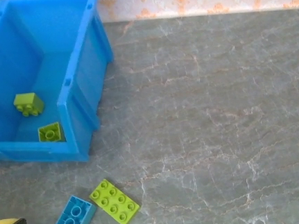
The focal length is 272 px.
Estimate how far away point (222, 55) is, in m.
0.457
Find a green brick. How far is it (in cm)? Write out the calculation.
Location: (114, 202)
Edge pixels: (106, 212), (122, 192)
Size in the image = √((122 − 106)² + (212 − 192)²) = 26 px
True size ≈ 3.2 cm
Distance from the camera = focal length × true size / size in the image = 272 × 3.2 / 26 = 33.5 cm
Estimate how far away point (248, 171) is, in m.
0.356
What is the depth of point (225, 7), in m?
0.521
